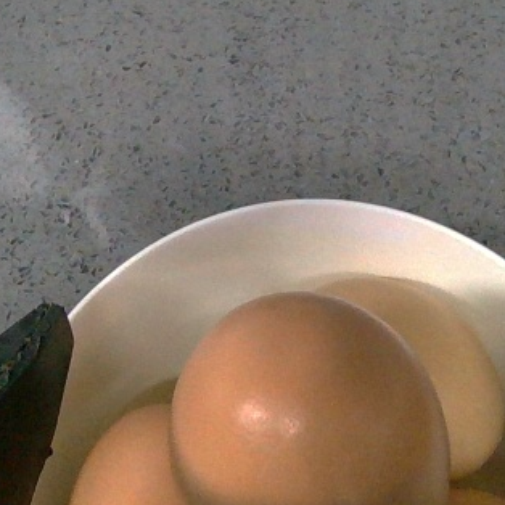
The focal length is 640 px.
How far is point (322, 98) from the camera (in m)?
0.229
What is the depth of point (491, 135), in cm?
21.3
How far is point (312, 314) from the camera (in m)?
0.086
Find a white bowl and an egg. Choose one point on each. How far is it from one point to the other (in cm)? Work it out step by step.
White bowl: at (143, 319), depth ≈ 14.0 cm
Egg: at (312, 455), depth ≈ 7.9 cm
Offset across the image ≈ 3.3 cm
Depth offset = 14.0 − 7.9 = 6.1 cm
Distance = √(offset across the image² + depth offset²) = √(3.3² + 6.1²) = 6.9 cm
